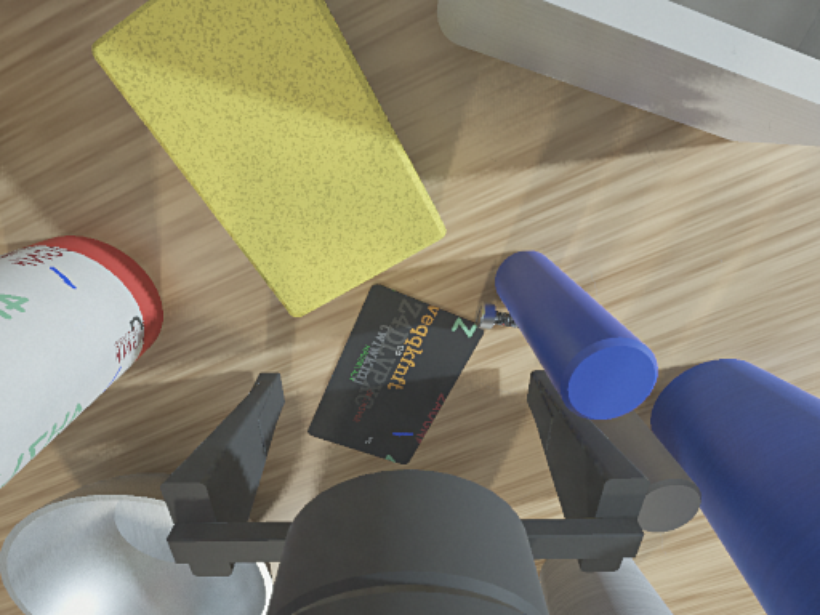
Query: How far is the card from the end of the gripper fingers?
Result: About 0.3 in
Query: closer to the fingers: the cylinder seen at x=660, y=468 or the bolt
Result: The bolt
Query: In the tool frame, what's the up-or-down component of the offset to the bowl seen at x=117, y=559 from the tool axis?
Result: Down by 4.1 in
